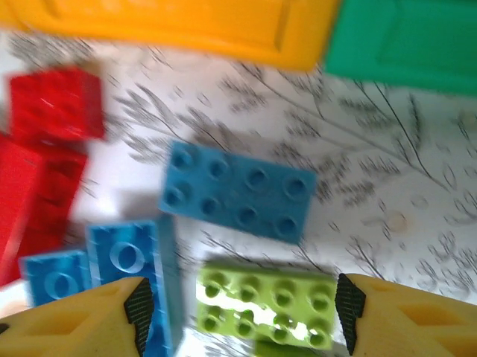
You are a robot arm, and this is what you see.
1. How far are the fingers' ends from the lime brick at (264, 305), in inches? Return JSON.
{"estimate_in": 1.8}
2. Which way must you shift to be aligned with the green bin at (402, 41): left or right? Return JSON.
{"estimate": "right"}
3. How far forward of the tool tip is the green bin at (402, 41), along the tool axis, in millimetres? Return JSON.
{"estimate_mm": 31}
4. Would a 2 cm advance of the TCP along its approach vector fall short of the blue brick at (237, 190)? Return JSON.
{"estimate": true}
